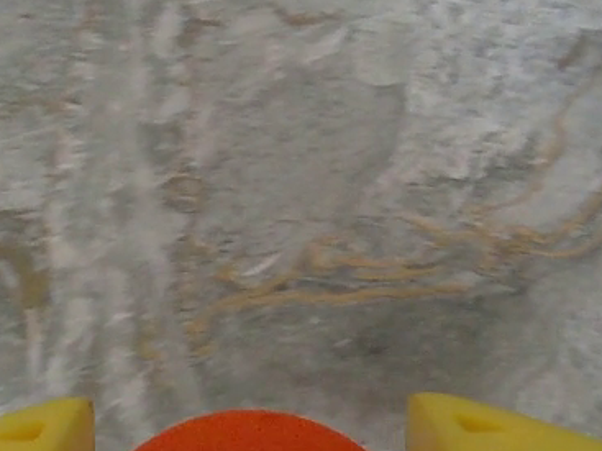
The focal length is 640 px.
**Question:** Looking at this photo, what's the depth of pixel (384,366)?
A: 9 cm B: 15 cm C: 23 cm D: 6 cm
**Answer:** B

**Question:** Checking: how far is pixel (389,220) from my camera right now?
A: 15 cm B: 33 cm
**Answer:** A

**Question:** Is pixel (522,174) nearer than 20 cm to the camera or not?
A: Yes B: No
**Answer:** A

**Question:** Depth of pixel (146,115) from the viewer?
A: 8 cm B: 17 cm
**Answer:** B

